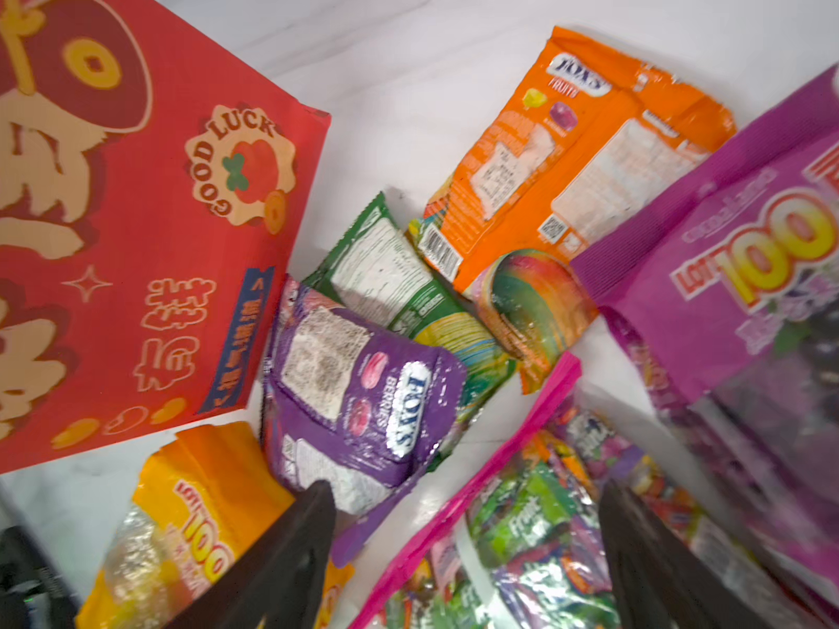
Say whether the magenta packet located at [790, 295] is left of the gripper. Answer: no
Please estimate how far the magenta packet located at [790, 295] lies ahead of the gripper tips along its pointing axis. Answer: 0.06m
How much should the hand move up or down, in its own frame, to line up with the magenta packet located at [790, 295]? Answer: 0.03m up
